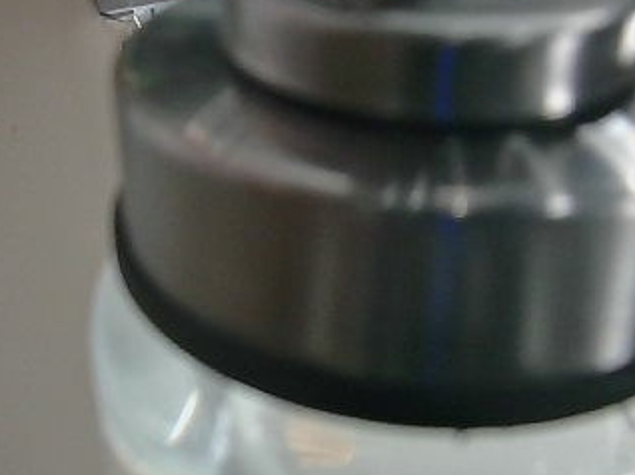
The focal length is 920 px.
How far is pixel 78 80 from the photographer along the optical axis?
52.1 cm

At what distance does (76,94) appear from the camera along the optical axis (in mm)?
513

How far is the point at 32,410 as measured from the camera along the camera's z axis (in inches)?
15.17

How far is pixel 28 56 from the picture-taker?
44.5 centimetres

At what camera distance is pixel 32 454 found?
0.38m

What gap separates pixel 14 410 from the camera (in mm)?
367

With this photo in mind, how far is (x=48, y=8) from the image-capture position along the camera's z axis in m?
0.49

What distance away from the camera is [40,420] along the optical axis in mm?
391

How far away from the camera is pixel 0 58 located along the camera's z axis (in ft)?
1.34
